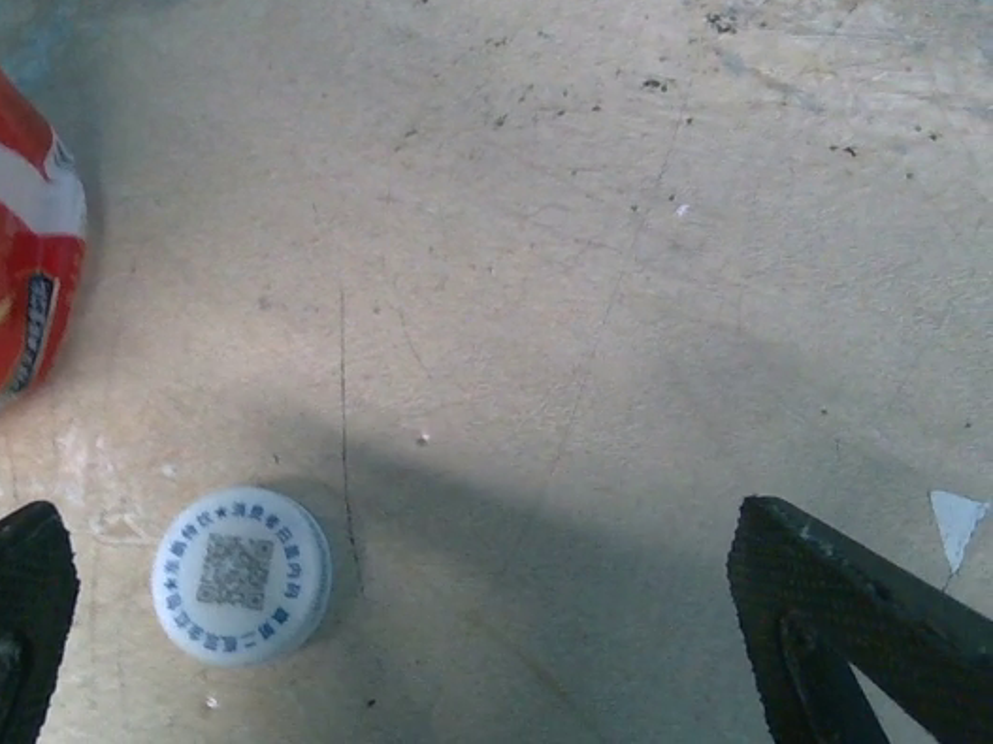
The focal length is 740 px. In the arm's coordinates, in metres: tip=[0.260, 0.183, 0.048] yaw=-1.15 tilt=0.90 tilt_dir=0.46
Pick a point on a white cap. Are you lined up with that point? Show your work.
White cap: pixel (242, 573)
Spot straight below the gripper: (414, 562)
Gap right in the image ≈ -0.029 m
Gap up in the image ≈ -0.003 m
Image right, in the arm's axes = (cos(yaw), sin(yaw)) = (cos(-1.15), sin(-1.15)) = (0.408, -0.913)
Image up, in the arm's axes = (-sin(yaw), cos(yaw)) = (0.913, 0.408)
Move = gap right * image right + gap up * image up = -0.029 * (0.408, -0.913) + (-0.003) * (0.913, 0.408) = (-0.015, 0.025) m
New position = tip + move = (0.260, 0.183) + (-0.015, 0.025) = (0.245, 0.208) m
Distance to move = sqrt((-0.015)^2 + 0.025^2) = 0.029 m
Lined up (within 0.02 m)? 0.029 >= 0.02, so no
